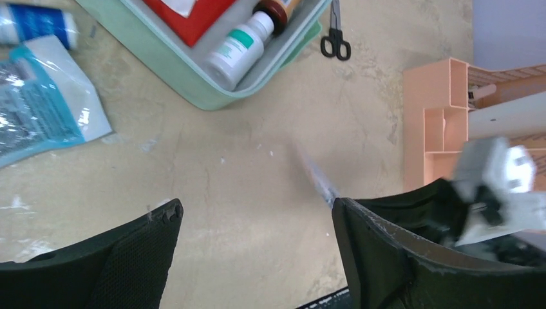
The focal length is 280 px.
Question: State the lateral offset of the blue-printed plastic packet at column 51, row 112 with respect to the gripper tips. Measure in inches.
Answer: 7.5 inches to the left

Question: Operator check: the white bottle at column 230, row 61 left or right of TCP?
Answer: Left

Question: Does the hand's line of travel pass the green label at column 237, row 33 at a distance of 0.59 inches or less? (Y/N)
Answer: N

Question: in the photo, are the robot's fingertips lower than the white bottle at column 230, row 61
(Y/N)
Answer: Y

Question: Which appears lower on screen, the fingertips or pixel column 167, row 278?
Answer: Pixel column 167, row 278

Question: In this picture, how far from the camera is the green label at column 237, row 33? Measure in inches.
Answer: 11.8 inches

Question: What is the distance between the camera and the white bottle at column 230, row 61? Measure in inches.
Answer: 11.4 inches

